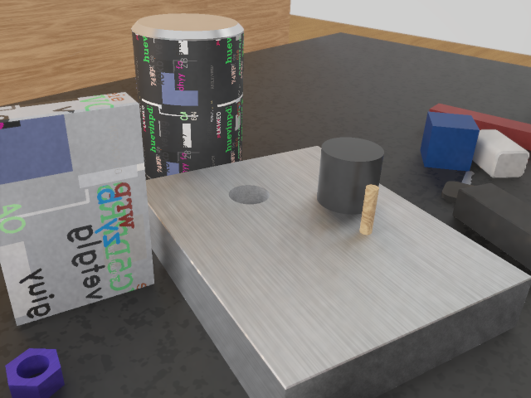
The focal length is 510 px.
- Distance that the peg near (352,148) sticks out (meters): 0.03
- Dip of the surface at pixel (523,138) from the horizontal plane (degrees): 90
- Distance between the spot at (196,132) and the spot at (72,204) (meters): 0.13
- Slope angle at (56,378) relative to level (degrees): 89
